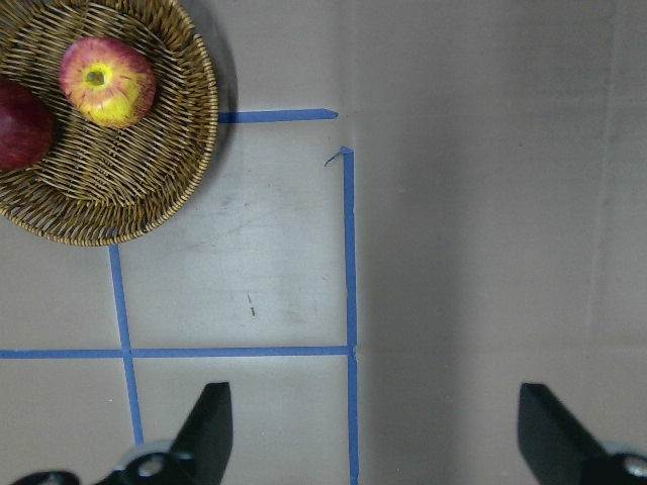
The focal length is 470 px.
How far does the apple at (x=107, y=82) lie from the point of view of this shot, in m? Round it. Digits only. 0.37
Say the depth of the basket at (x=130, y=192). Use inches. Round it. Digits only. 18
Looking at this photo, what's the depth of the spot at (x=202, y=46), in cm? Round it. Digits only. 39
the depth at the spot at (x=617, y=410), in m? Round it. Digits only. 0.48
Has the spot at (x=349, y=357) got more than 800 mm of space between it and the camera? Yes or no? No
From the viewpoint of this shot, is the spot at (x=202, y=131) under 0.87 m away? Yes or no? Yes
